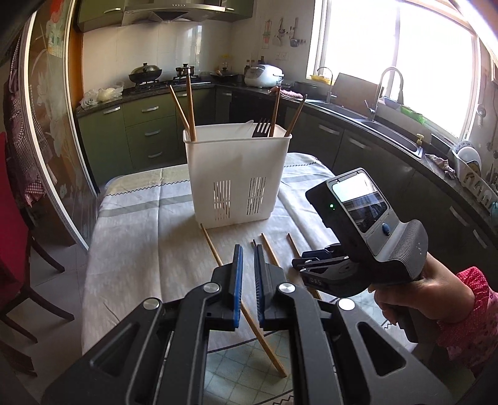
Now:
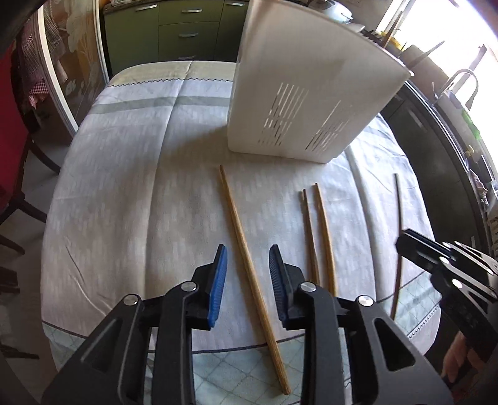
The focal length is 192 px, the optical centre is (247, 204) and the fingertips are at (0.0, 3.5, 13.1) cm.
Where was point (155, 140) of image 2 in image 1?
[153, 232]
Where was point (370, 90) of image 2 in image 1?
[266, 162]
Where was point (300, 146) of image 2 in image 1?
[244, 213]
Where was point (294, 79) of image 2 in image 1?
[220, 177]
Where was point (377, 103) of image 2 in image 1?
[276, 167]
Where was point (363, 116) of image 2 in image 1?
[271, 180]
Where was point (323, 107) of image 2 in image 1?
[244, 186]
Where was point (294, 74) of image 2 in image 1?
[219, 174]
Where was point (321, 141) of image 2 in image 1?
[256, 205]
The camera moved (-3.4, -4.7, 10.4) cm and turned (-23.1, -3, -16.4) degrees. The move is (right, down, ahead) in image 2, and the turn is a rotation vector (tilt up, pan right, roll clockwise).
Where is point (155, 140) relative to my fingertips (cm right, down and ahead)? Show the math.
Match in image 1: (153, 232)
Lens distortion: too large to triangulate
Depth ≈ 18.8 cm
Right of the camera ≈ -10.2 cm
Down from the camera ≈ -7.1 cm
From the fingertips = (right, down, depth) - fingertips = (-10.2, -7.1, 18.8) - (0.0, 3.5, 13.1) = (-10.2, -10.6, 5.7) cm
Between the fingers? no
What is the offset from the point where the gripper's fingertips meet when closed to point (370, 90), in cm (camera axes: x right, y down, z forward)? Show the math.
Match in image 1: (266, 162)
Lens distortion: too large to triangulate
Depth ≈ 11.3 cm
Right of the camera ≈ 10.2 cm
Down from the camera ≈ -9.4 cm
From the fingertips = (right, down, depth) - fingertips = (10.2, -9.4, 11.3) - (0.0, 3.5, 13.1) = (10.2, -12.9, -1.8) cm
Between the fingers? no
